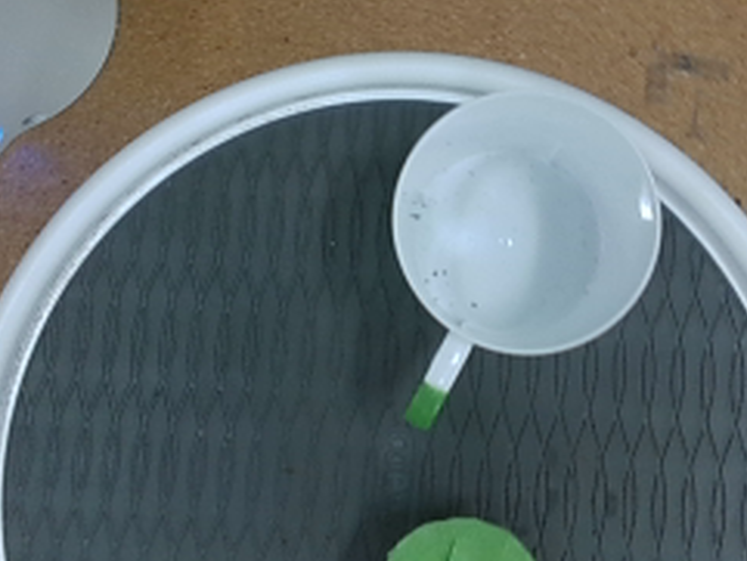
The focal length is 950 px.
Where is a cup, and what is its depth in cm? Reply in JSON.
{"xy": [528, 209], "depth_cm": 32.8}
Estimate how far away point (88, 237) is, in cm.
33.7
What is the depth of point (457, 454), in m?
0.33
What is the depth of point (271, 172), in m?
0.34
